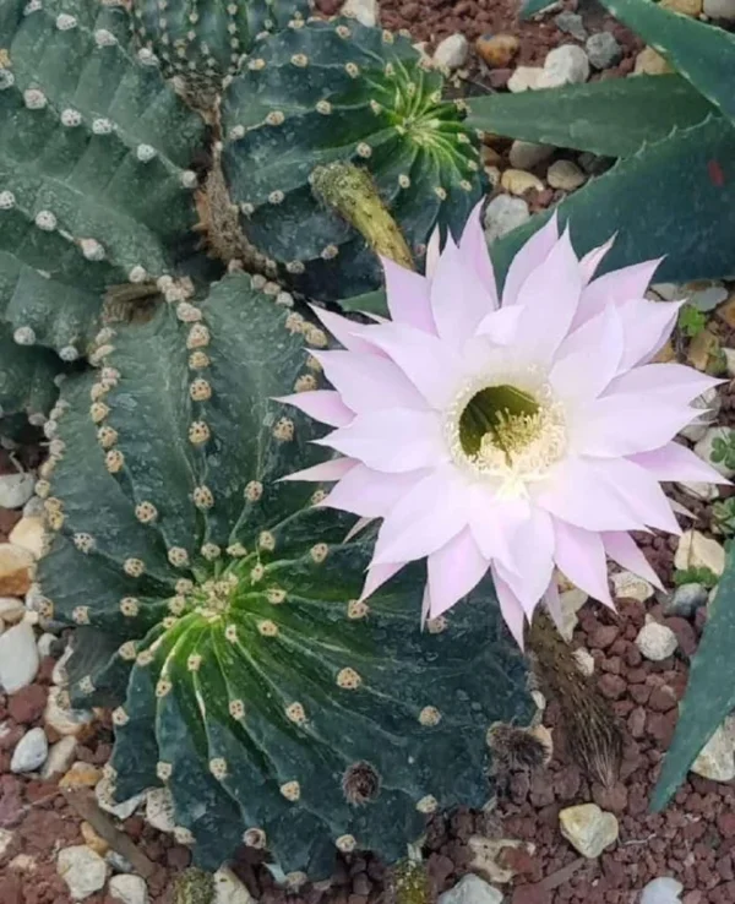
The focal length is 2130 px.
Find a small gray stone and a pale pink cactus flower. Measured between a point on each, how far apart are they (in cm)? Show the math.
Small gray stone: at (588, 828), depth ≈ 58.9 cm
Pale pink cactus flower: at (507, 420), depth ≈ 48.6 cm
Gap across the image ≈ 11.5 cm
Depth gap = 58.9 − 48.6 = 10.3 cm
Distance = √(gap across the image² + depth gap²) = √(11.5² + 10.3²) = 15.4 cm
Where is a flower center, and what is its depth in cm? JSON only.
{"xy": [507, 431], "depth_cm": 48.3}
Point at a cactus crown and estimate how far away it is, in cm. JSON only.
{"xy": [254, 604], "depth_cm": 51.4}
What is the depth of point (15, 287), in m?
0.600
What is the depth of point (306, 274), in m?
0.626
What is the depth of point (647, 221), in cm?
61.5
